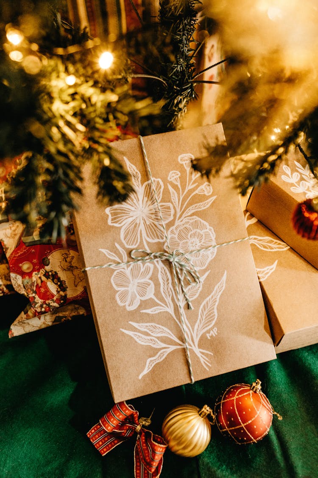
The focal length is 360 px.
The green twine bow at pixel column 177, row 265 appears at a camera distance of 0.368m.
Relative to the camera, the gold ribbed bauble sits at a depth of 0.347m.
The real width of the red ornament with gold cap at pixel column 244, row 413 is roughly 0.061m.
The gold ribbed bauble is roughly 0.050m across.
